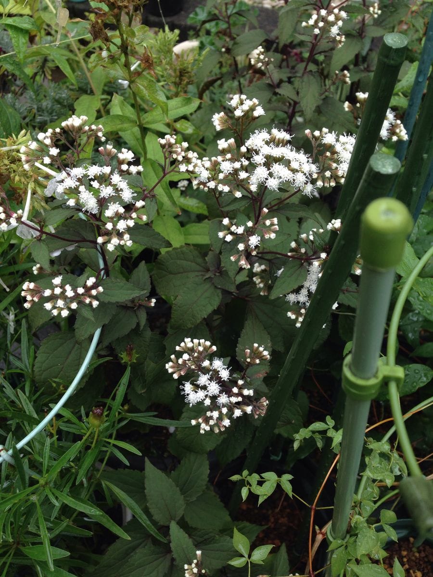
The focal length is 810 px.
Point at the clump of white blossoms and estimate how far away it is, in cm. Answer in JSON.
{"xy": [311, 270], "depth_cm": 63.1}
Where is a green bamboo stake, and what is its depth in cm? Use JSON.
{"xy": [322, 303], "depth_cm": 52.2}
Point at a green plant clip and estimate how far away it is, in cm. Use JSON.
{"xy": [369, 383], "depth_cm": 41.0}
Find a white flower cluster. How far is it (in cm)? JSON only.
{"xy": [257, 166], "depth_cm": 61.0}
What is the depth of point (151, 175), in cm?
76.2
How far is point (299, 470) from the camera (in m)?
0.80
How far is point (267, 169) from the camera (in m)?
0.61
